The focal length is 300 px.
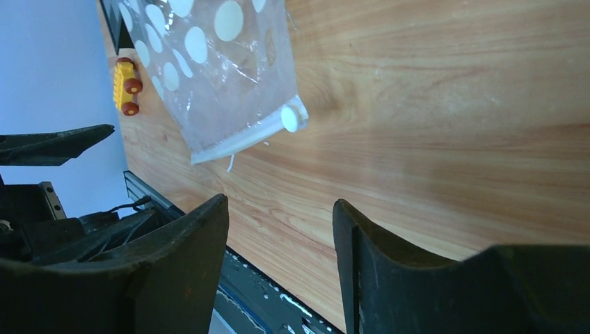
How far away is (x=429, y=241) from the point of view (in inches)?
6.20

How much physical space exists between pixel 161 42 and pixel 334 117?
213mm

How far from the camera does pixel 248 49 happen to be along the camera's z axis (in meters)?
0.23

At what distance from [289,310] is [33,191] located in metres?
0.27

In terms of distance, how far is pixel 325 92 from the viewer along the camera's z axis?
193 mm

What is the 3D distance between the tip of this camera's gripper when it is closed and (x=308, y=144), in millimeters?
76

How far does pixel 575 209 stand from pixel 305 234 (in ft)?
0.54

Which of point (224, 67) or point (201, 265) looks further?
point (224, 67)

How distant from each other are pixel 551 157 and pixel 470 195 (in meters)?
0.03

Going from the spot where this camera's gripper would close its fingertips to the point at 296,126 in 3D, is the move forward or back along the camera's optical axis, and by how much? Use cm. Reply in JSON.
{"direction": "forward", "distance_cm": 2.3}

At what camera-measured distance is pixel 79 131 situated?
0.27m

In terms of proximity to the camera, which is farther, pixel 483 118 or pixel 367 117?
pixel 367 117

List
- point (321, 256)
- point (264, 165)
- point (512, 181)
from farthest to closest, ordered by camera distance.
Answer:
1. point (264, 165)
2. point (321, 256)
3. point (512, 181)

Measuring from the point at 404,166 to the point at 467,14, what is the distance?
7.5cm

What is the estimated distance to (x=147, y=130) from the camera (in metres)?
0.54

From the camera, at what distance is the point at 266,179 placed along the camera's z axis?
267 millimetres

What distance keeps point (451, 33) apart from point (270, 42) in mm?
126

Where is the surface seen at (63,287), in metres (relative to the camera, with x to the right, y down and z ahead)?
(-0.036, 0.020, 0.047)

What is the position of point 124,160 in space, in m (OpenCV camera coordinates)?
(-0.447, -0.013, 0.791)

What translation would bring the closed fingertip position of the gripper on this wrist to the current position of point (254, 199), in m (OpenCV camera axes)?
(-0.030, 0.015, 0.141)

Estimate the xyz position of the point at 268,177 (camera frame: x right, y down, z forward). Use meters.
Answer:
(-0.020, 0.010, 0.264)

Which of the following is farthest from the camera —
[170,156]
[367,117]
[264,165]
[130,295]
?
[170,156]

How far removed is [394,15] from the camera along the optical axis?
148mm

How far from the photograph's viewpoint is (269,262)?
0.961ft

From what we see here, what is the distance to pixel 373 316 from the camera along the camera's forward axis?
0.07 meters

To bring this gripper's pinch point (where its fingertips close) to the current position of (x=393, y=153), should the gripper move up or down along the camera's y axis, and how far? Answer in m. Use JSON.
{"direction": "up", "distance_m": 0.024}

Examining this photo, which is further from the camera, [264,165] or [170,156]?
[170,156]
